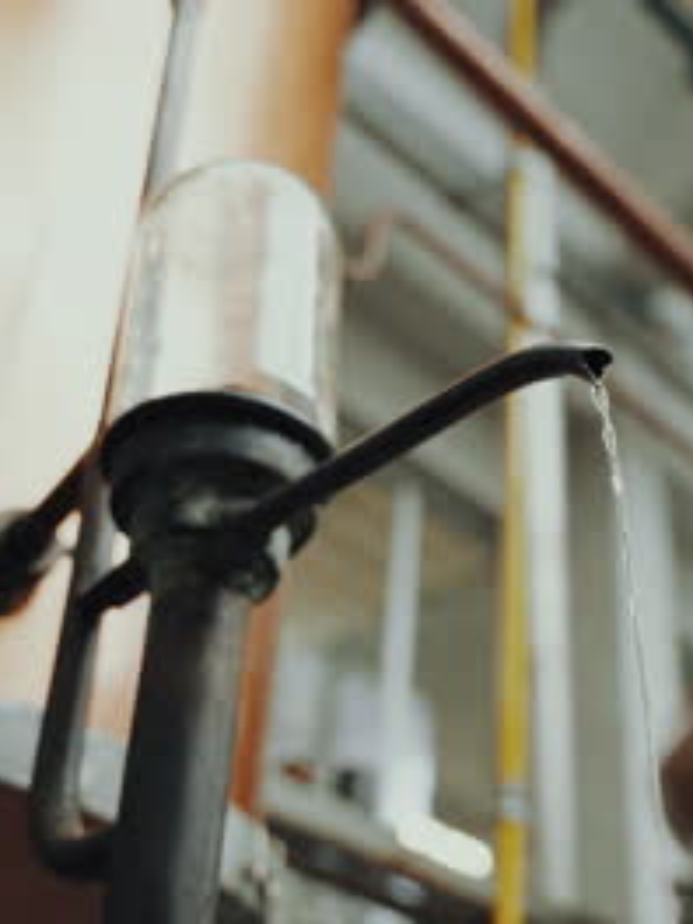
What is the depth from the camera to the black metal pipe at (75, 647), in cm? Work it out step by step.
Opposite edges: (86, 469), (80, 880)
True span across the line of sight ~ 12.5 cm
Apparent span = sqrt((86 - 80)**2 + (880 - 469)**2) = 411 px
Focal length ~ 1620 px
Depth = focal length * true span / apparent span = 1620 * 12.5 / 411 = 49.3 cm
